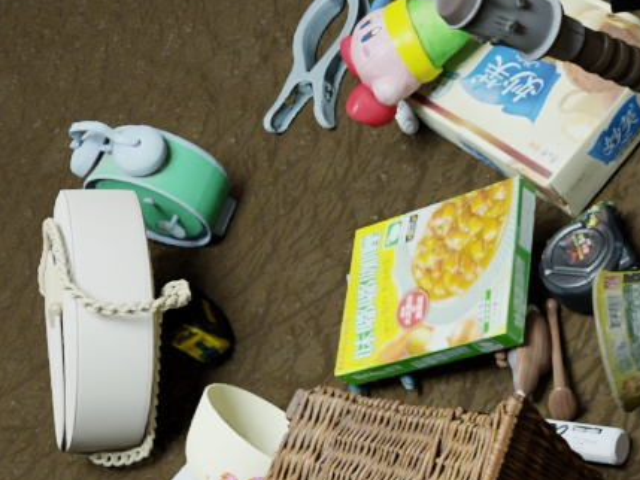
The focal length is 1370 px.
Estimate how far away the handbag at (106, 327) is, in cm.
116.5
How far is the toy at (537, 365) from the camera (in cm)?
99.1
